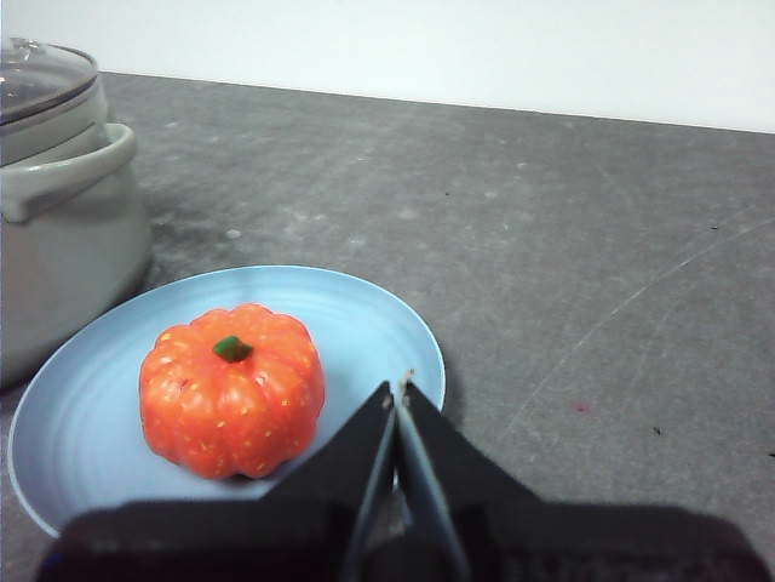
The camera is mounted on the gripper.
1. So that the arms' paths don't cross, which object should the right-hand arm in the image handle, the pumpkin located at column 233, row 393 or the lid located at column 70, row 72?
The pumpkin.
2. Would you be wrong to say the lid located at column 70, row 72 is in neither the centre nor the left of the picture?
Yes.
